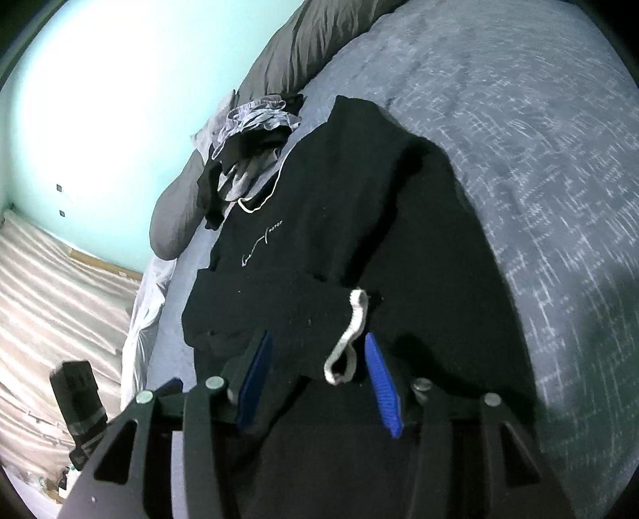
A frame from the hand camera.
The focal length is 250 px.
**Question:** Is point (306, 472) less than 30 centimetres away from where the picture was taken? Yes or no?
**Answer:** yes

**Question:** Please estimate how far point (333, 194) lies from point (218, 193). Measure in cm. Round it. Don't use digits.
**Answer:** forty-eight centimetres

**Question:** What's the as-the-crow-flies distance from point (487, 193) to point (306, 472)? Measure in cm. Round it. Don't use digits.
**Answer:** twenty-two centimetres

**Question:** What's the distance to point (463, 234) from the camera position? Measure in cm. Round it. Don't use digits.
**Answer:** eleven centimetres

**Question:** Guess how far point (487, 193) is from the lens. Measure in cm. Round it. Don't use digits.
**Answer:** eleven centimetres

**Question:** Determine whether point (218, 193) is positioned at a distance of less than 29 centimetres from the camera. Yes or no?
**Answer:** no

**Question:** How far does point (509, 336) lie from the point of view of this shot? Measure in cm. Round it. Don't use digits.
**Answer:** eight centimetres

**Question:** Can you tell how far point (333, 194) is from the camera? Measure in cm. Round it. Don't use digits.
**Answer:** twenty-one centimetres

